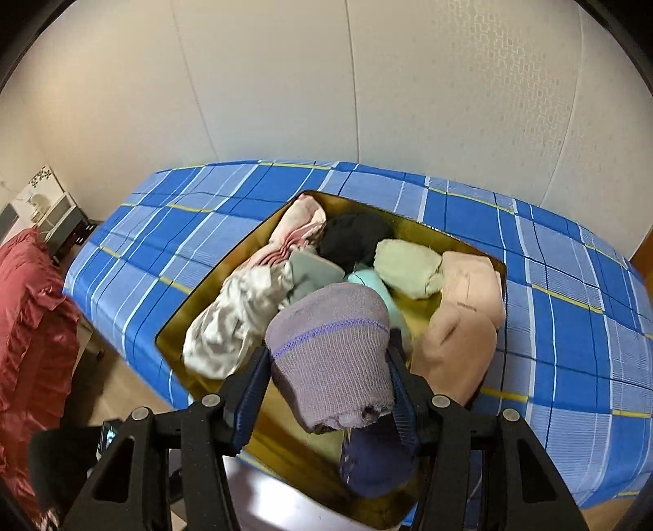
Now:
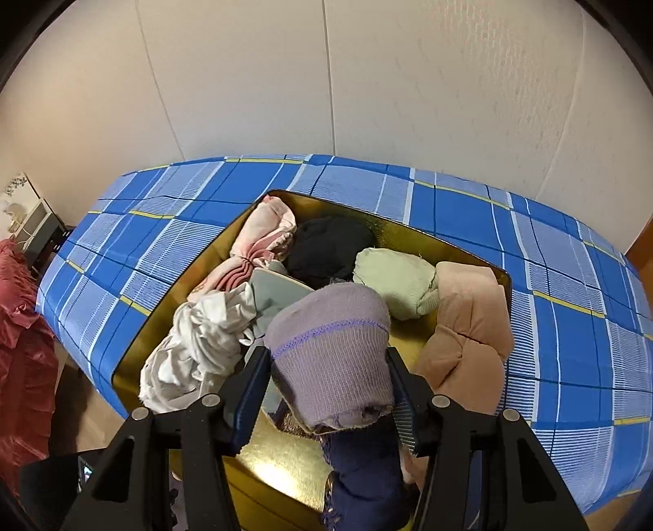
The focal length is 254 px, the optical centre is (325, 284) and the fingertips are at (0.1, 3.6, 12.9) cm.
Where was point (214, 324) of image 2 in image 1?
[259, 290]
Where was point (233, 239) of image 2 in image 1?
[272, 229]
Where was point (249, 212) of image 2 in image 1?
[286, 208]
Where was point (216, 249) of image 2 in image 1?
[256, 237]
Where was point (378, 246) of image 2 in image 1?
[395, 238]
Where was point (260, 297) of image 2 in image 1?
[297, 274]
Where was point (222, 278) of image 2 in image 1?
[264, 258]
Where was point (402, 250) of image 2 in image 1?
[415, 242]
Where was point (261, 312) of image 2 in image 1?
[297, 285]
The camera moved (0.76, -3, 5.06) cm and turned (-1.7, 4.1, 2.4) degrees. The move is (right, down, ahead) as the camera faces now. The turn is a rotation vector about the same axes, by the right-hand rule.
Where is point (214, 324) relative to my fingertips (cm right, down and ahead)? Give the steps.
Match in image 1: (259, 290)
Lens distortion: too large to triangulate
Estimated depth ≈ 19.3 cm
Right of the camera ≈ -9.1 cm
Down from the camera ≈ 3.3 cm
Offset = (right, down, depth) − fingertips = (-9.1, 3.3, 19.3) − (0.1, 3.6, 12.9) = (-9.2, -0.3, 6.4) cm
Is that point where the fingertips would close? no
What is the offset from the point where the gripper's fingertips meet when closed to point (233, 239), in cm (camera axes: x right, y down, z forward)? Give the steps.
Match in image 1: (272, 229)
Lens distortion: too large to triangulate
Estimated depth ≈ 29.3 cm
Right of the camera ≈ -11.2 cm
Down from the camera ≈ -5.4 cm
Offset = (right, down, depth) − fingertips = (-11.2, -5.4, 29.3) − (0.1, 3.6, 12.9) = (-11.3, -9.0, 16.4) cm
Is that point where the fingertips would close? no
